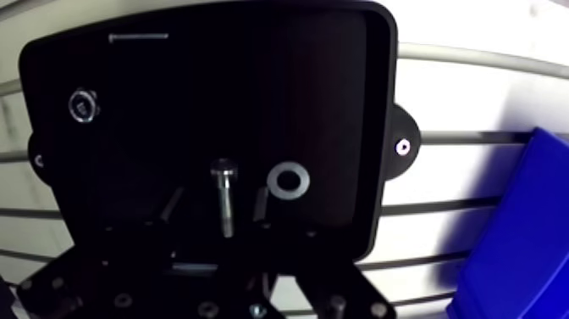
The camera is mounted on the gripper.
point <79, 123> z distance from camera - 0.160 m
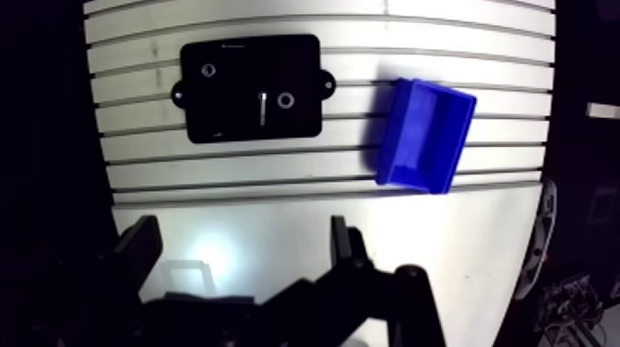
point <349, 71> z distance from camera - 0.497 m
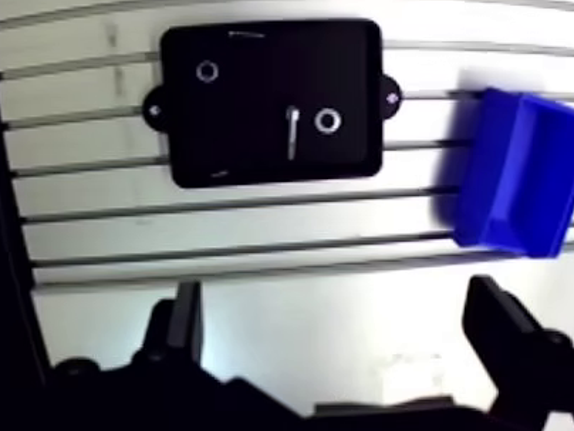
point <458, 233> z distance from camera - 0.544 m
